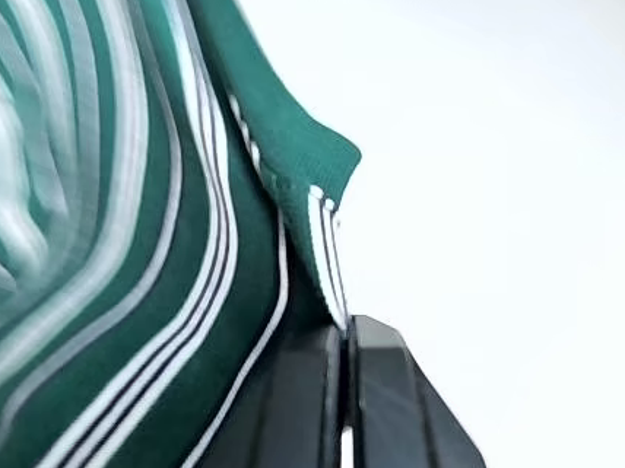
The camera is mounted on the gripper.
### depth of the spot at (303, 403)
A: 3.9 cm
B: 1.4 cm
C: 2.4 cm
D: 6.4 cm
D

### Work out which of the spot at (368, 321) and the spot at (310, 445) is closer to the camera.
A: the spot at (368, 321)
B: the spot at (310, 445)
B

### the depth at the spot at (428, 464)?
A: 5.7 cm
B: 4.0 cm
A

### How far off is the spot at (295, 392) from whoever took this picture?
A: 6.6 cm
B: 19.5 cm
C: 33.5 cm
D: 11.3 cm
A

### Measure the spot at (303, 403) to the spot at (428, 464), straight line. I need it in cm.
2.0 cm

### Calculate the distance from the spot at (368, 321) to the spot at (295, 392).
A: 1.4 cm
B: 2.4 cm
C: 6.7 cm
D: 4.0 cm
B

